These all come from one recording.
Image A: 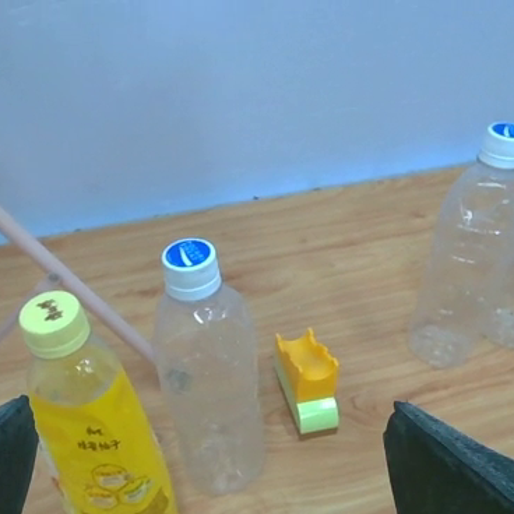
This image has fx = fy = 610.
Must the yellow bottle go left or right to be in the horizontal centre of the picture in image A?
Right
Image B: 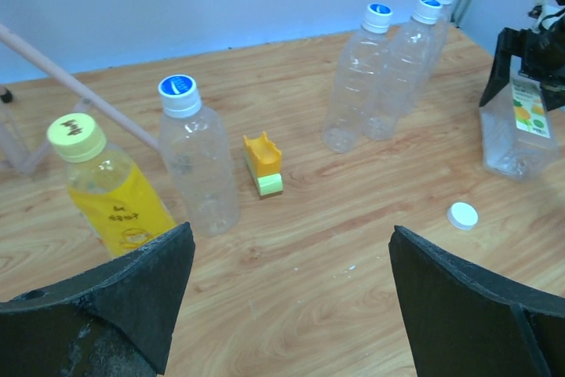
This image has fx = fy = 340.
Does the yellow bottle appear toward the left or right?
Left
